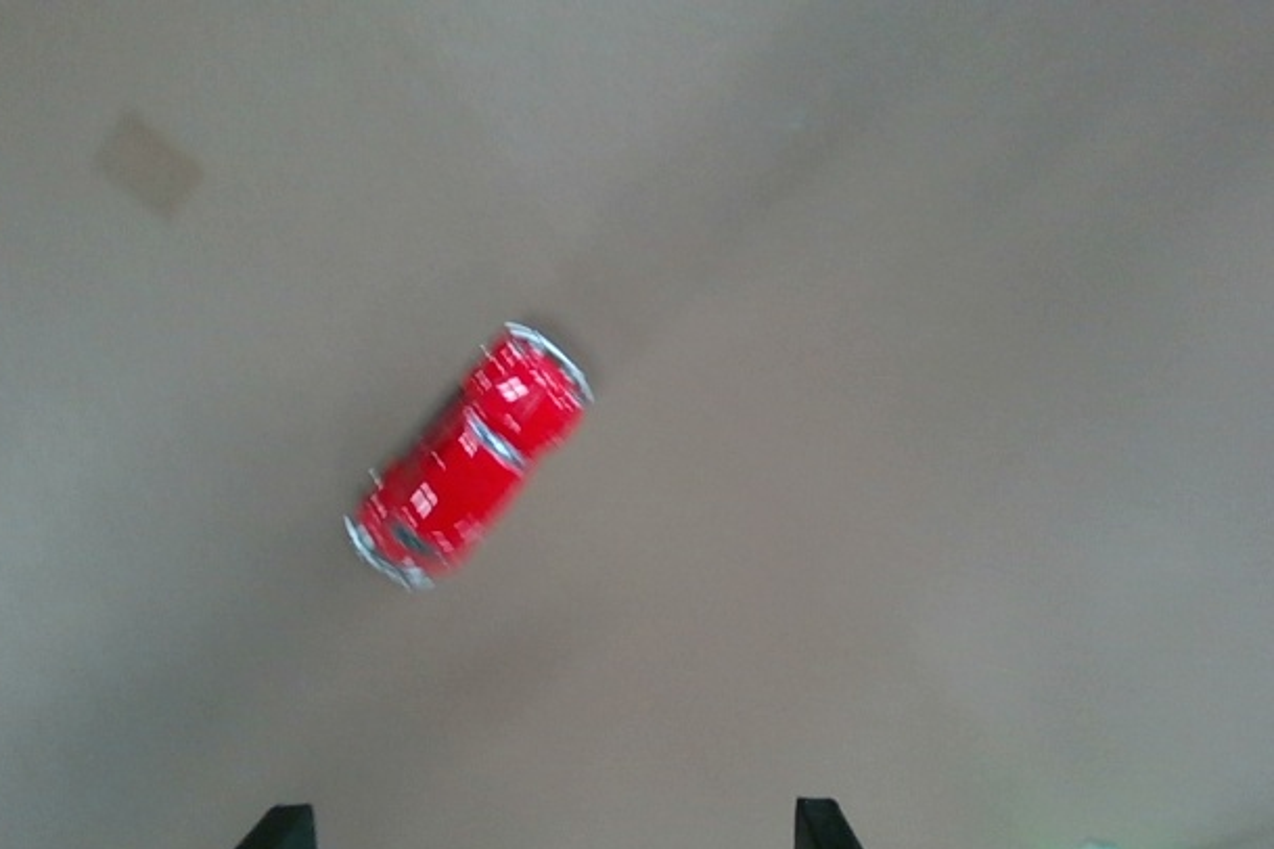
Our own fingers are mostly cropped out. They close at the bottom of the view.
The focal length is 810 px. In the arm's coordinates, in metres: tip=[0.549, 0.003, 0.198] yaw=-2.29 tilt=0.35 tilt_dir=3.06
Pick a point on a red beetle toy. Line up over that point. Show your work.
Red beetle toy: pixel (429, 507)
Spot straight below the gripper: (489, 511)
Error right in the picture: about -0.023 m
Error up in the picture: about 0.004 m
Picture right, in the arm's axes = (cos(yaw), sin(yaw)) = (cos(-2.29), sin(-2.29)) = (-0.659, -0.752)
Picture up, in the arm's axes = (-sin(yaw), cos(yaw)) = (0.752, -0.659)
Move = error right * picture right + error up * picture up = -0.023 * (-0.659, -0.752) + 0.004 * (0.752, -0.659) = (0.018, 0.015) m
Target = tip + move = (0.549, 0.003) + (0.018, 0.015) = (0.567, 0.018) m
Distance to move = sqrt(0.018^2 + 0.015^2) = 0.023 m
Lined up before moving (within 0.02 m)? 0.023 >= 0.02, so no
